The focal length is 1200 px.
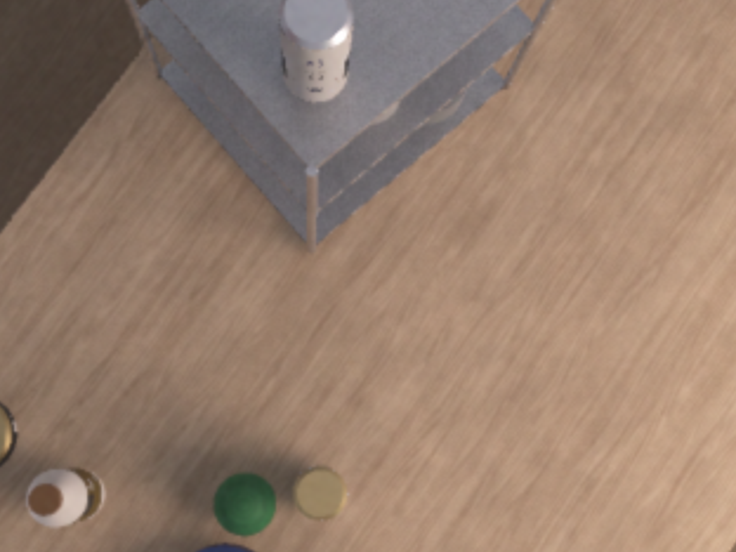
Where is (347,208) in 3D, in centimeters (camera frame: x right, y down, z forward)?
(-2.2, -7.5, 133.4)

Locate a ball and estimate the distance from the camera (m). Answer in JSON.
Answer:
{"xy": [244, 503], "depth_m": 1.224}

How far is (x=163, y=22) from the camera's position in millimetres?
1170

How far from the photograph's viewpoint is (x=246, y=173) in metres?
1.335

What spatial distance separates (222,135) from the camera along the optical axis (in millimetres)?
1340

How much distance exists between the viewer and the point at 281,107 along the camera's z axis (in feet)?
3.210

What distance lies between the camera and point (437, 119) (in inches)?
52.73

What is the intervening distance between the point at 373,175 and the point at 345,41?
480 mm

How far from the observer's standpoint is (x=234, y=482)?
4.062 feet

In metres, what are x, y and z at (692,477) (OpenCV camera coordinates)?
(0.360, 0.223, 1.317)

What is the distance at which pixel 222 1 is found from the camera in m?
0.990

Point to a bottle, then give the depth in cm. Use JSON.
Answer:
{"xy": [64, 496], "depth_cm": 114.0}

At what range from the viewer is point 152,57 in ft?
4.220

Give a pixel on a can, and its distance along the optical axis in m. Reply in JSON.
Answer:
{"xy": [319, 494], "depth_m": 1.163}
